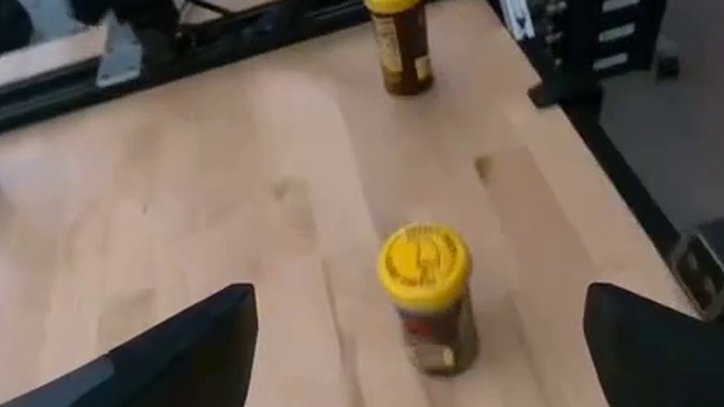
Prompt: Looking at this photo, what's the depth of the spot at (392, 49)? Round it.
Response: 50 centimeters.

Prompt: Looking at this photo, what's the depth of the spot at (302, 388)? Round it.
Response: 38 centimeters.

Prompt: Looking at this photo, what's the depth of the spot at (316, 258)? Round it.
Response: 44 centimeters.

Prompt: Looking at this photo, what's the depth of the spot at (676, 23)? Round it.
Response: 178 centimeters.

